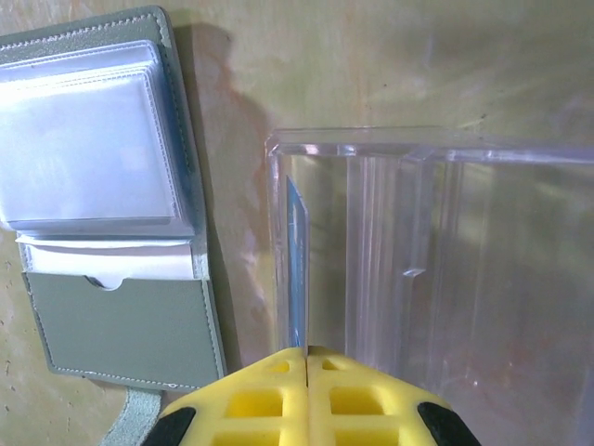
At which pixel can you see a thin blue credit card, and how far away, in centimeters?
(296,269), 13.6 centimeters

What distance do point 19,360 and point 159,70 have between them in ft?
0.639

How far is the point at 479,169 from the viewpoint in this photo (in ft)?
0.378

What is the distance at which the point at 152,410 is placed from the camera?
179 mm

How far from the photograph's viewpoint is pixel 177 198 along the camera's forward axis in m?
0.135

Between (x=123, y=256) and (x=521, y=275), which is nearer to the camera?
(x=521, y=275)

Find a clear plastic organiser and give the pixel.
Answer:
(436, 269)

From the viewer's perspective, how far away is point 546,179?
0.365ft

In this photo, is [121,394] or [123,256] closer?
[123,256]

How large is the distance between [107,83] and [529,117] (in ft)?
0.460

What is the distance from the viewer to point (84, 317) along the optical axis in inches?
6.74

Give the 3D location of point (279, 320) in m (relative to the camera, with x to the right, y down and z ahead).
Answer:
(-0.008, 0.041, 0.152)

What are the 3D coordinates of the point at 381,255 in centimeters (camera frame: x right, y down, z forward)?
(3.0, 1.1, 13.1)

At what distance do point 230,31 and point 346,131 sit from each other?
5.3 centimetres

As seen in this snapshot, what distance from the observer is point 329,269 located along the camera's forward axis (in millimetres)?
139

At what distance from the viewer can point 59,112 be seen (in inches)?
5.37

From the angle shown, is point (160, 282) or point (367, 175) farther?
point (160, 282)

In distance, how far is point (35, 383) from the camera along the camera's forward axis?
0.210m

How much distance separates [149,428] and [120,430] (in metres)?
0.015
